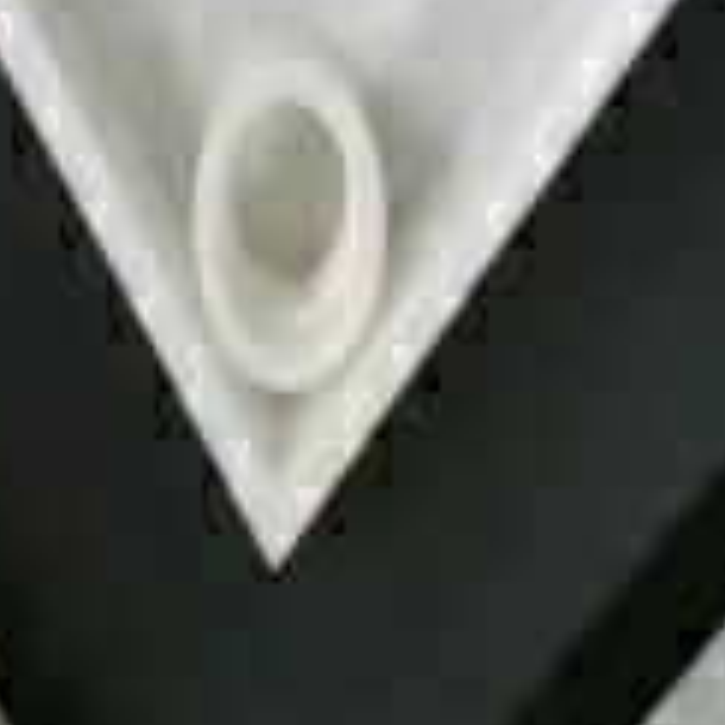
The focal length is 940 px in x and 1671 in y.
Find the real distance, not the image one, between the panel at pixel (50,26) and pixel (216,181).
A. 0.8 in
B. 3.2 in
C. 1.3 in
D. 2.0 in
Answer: C. 1.3 in
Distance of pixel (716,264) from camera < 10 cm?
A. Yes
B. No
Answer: B. No
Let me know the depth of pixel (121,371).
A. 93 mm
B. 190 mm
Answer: B. 190 mm
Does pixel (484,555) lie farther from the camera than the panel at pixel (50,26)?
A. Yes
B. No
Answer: A. Yes
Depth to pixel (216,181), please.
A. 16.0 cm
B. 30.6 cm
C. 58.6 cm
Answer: A. 16.0 cm
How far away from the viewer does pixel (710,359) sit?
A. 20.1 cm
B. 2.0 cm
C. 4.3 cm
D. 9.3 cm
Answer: A. 20.1 cm
